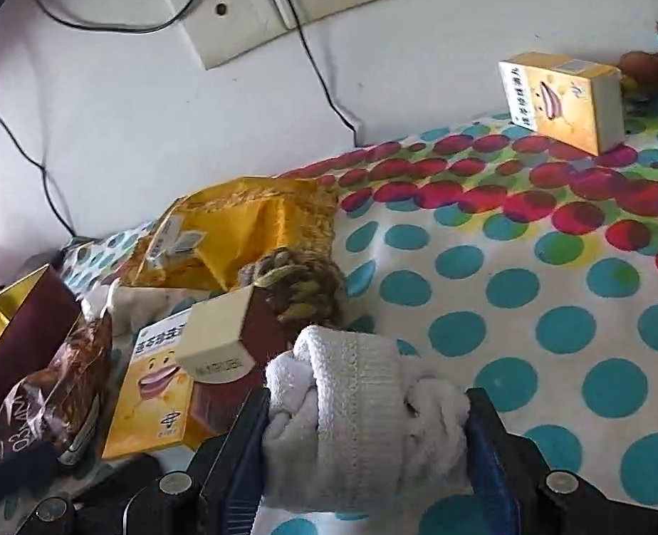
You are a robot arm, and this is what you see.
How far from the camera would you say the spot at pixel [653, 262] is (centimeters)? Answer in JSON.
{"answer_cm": 15}
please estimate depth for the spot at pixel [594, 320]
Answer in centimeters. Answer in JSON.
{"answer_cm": 15}
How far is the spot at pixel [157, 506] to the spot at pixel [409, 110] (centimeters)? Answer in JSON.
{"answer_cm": 34}
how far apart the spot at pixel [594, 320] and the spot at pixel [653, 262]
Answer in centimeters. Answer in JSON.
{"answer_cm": 4}
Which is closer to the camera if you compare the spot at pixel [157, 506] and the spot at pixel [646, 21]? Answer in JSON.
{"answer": "spot at pixel [157, 506]"}
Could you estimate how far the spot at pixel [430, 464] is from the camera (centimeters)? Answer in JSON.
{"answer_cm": 10}
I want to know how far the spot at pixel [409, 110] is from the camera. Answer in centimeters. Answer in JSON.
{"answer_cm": 34}
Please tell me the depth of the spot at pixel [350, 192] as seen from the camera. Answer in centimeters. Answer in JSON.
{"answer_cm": 31}
